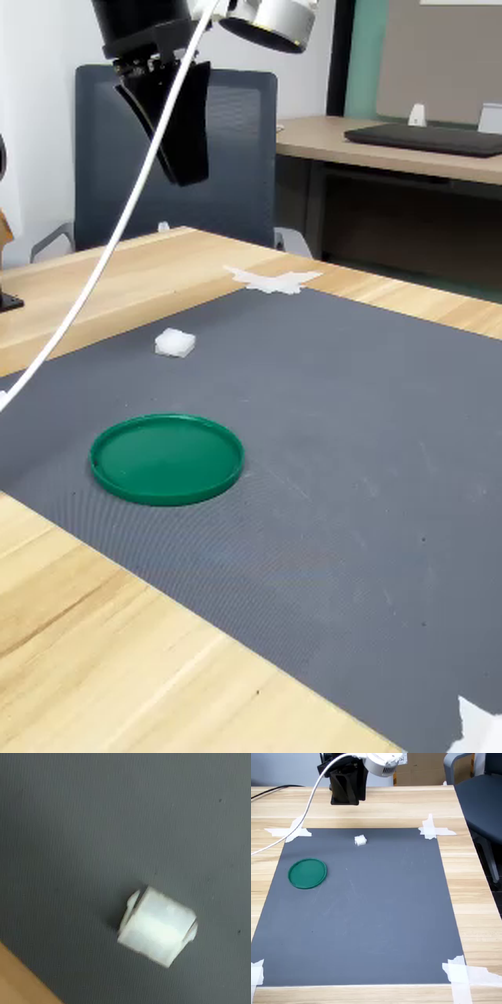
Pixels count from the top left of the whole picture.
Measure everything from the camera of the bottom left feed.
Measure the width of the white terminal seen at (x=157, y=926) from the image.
approx. 0.030 m
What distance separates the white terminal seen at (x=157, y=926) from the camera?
approx. 0.219 m
